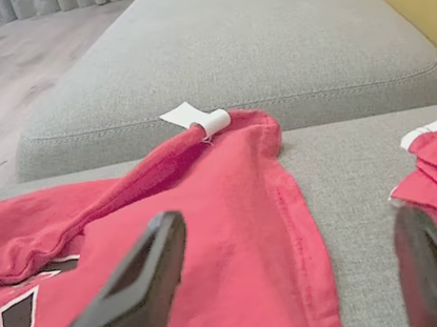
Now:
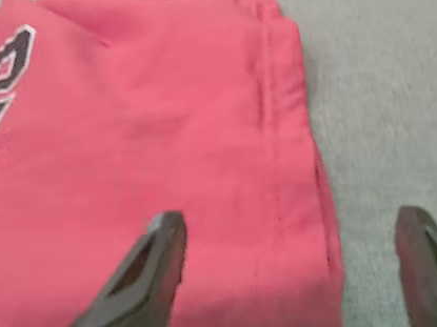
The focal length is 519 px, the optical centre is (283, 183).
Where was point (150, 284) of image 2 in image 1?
on the gripper
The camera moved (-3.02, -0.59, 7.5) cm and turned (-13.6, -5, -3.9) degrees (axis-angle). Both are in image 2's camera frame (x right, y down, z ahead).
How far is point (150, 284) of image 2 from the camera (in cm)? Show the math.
Match in image 1: it moves with the camera, so can't triangulate
Depth by eye ≈ 8.7 cm
